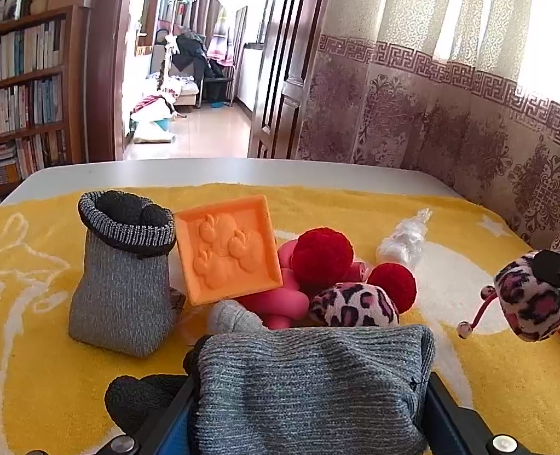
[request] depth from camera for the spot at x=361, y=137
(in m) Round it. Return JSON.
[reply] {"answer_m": 0.65}
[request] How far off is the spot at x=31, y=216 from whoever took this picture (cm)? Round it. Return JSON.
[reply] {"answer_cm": 33}
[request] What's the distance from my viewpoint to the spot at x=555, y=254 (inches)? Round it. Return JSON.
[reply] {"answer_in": 6}
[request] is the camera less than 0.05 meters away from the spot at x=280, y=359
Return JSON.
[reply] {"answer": false}
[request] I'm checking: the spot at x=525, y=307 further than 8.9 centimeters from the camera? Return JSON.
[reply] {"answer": true}
